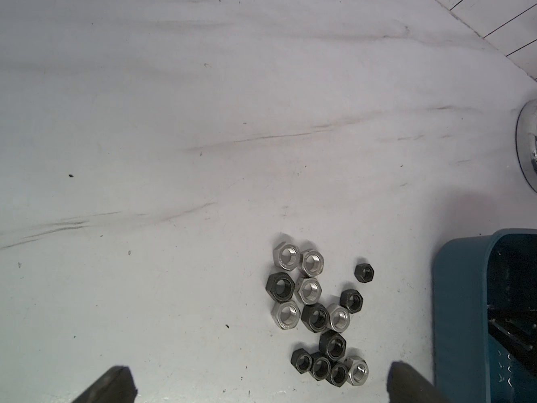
<question>What advance is still needed to bring the fingertips level with the shiny hexagonal nut near (356,364)? No need to be exact. Spell it out.</question>
<answer>five inches</answer>
<question>What advance is still needed to bring the fingertips level with the black nut near (280,286)? No need to be exact. Spell it out.</question>
<answer>six inches</answer>
<question>Looking at the image, how far left or right of the fingertips is the shiny hexagonal nut near (356,364)? No need to be exact. Spell it out.</question>
<answer>right four inches</answer>
<question>To center the gripper on the black nut near (280,286), go left or right?</question>
<answer>right</answer>
